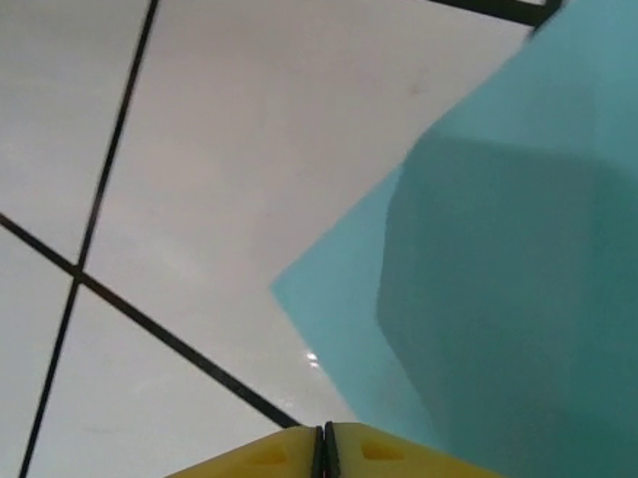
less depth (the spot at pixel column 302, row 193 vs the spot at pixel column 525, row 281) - the spot at pixel column 525, row 281
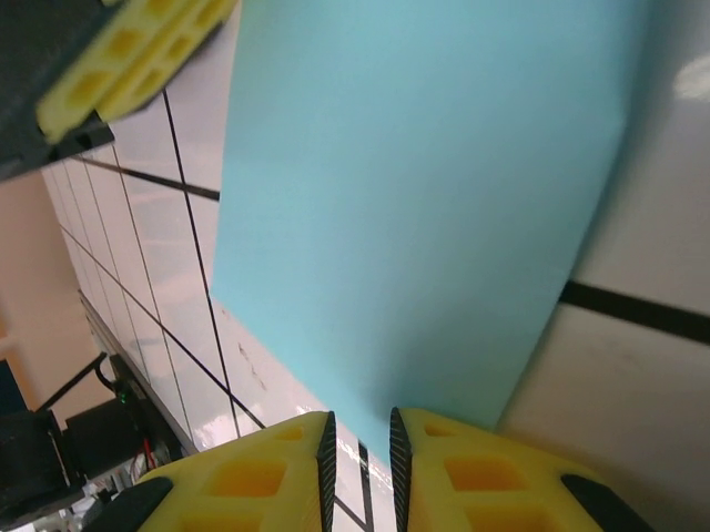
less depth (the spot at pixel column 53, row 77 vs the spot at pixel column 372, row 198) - the spot at pixel column 53, row 77
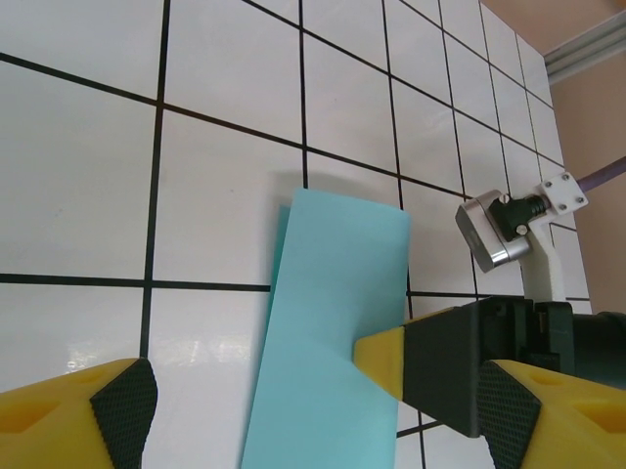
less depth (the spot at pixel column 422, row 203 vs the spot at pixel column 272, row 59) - the spot at pixel column 272, row 59
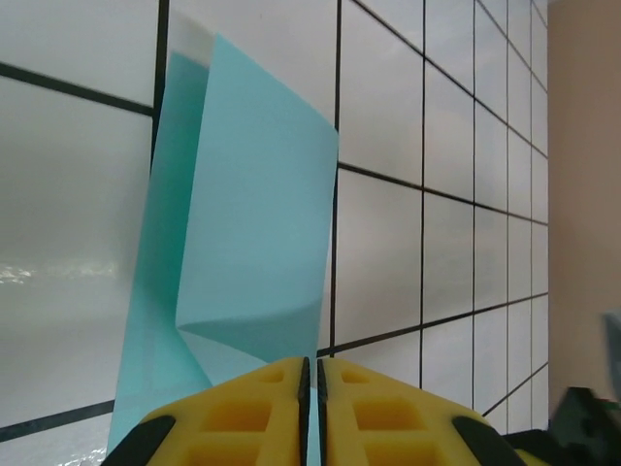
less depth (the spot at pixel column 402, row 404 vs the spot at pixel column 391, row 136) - the spot at pixel column 402, row 404
